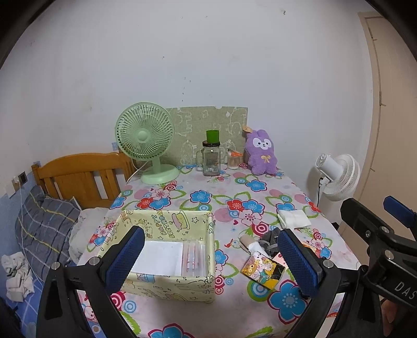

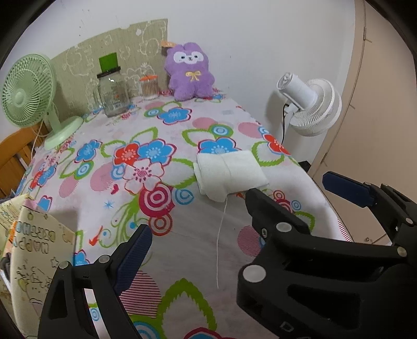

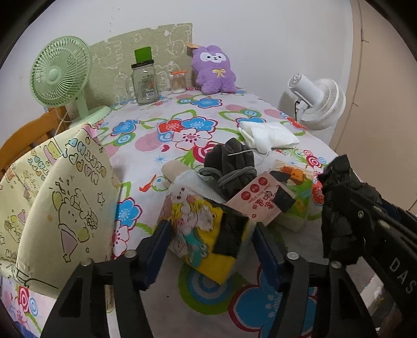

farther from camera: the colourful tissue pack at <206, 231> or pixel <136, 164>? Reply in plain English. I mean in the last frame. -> Farther: pixel <136, 164>
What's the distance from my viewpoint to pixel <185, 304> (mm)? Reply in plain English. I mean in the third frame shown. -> About 100 mm from the camera.
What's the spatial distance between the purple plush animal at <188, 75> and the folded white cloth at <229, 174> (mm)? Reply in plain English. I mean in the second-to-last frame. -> Approximately 352 mm.
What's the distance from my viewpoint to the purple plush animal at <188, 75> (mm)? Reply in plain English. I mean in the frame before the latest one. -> Roughly 375 mm.
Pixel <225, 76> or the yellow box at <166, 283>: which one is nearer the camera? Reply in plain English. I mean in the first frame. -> The yellow box at <166, 283> is closest.
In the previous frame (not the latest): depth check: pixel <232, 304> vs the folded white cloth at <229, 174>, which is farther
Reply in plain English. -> The more distant is the folded white cloth at <229, 174>.
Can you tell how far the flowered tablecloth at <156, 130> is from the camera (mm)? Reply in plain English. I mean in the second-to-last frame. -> The flowered tablecloth at <156, 130> sits about 310 mm away.
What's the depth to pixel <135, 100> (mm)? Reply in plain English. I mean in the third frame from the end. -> 625 mm from the camera.
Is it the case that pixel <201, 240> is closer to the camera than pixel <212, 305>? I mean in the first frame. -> No
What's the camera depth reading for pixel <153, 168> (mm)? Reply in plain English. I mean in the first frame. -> 665 mm from the camera.
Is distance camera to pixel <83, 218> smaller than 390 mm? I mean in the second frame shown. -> Yes
